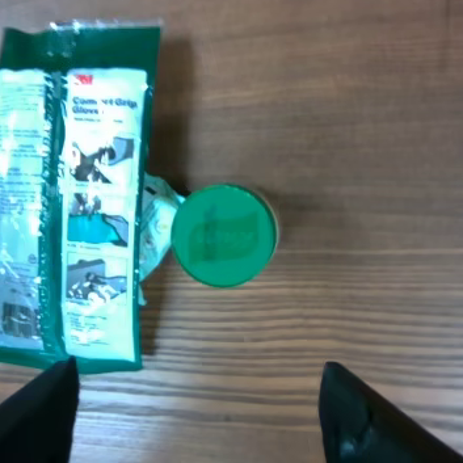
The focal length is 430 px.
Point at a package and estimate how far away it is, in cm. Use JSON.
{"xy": [75, 76], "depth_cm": 32.2}
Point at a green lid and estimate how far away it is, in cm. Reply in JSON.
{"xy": [223, 222], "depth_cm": 26.8}
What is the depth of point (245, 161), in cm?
34.3
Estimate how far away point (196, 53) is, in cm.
34.7
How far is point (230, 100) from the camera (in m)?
0.343
